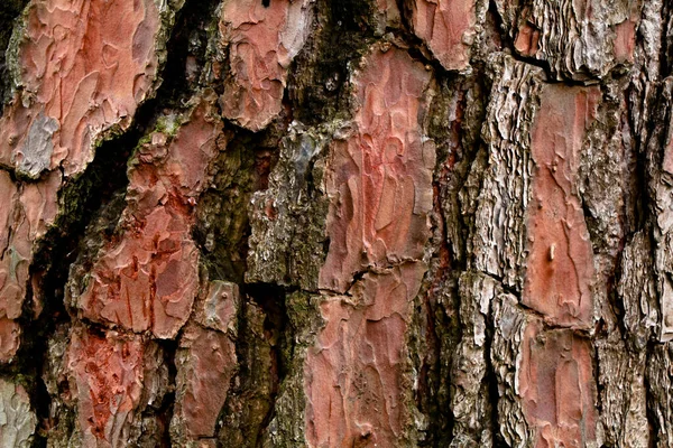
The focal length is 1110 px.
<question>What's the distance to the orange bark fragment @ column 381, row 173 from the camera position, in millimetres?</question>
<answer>It's about 583 millimetres away.</answer>
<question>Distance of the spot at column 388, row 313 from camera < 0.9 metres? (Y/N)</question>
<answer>Y.</answer>
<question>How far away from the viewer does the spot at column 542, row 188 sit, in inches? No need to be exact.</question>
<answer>The depth is 23 inches.</answer>
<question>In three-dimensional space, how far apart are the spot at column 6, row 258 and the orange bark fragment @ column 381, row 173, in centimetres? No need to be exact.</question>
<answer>It's about 21 centimetres.</answer>
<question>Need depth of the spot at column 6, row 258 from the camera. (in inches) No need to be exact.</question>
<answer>Roughly 23 inches.</answer>
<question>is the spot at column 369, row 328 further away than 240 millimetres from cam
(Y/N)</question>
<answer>Y.</answer>
